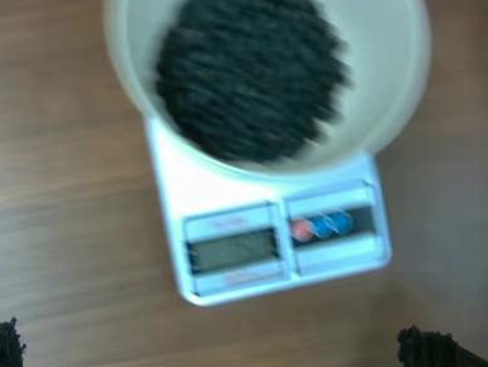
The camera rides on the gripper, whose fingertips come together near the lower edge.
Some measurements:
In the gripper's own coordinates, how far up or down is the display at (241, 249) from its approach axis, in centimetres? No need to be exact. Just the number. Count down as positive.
8

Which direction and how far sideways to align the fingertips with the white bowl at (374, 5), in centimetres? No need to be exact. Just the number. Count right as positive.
9

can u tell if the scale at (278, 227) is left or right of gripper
right

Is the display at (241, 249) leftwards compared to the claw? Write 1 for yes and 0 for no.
0

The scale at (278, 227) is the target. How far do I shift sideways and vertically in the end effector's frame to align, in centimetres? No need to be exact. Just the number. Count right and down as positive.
(4, 7)

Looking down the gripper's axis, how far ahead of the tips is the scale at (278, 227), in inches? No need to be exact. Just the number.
7

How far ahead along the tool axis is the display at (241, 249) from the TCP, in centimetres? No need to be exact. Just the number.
17

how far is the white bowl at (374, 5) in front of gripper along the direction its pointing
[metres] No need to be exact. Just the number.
0.21

